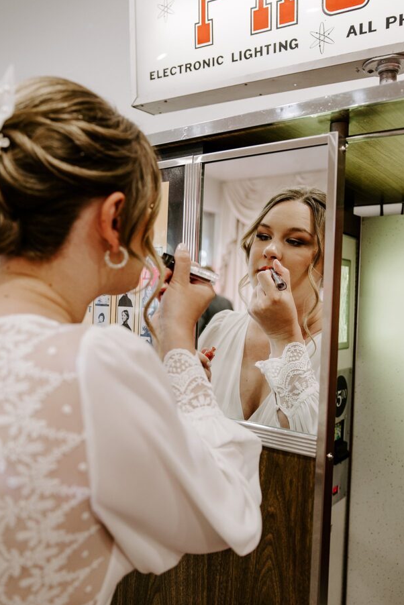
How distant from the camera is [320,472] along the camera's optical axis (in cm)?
122

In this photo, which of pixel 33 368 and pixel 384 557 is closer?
pixel 33 368

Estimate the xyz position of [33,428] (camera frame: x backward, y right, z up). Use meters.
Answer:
(-0.65, -0.21, -0.15)

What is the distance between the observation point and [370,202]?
6.01 ft

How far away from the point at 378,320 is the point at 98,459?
4.60 feet

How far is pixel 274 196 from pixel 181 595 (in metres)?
1.09

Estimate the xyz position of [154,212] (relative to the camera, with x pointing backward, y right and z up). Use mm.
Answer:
(-854, -76, 144)

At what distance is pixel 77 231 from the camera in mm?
768

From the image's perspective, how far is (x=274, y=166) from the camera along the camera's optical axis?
1.33m

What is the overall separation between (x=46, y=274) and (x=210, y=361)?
76 centimetres

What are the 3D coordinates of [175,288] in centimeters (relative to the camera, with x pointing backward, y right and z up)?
(-108, -5, 3)

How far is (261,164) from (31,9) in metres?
2.60

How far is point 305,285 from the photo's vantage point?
1.28 m

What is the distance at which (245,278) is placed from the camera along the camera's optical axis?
1.37m

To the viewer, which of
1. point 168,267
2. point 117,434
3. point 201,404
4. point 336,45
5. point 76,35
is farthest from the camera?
point 76,35

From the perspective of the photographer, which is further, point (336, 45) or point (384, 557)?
point (384, 557)

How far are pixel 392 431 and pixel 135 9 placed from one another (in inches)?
64.5

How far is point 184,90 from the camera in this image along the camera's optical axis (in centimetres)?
163

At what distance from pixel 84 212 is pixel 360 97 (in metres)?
0.69

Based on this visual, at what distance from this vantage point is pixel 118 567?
0.76m

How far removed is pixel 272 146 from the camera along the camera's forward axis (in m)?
1.31

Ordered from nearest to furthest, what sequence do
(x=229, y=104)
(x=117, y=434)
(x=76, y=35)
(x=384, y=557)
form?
1. (x=117, y=434)
2. (x=384, y=557)
3. (x=229, y=104)
4. (x=76, y=35)

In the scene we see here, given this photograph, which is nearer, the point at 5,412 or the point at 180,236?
the point at 5,412
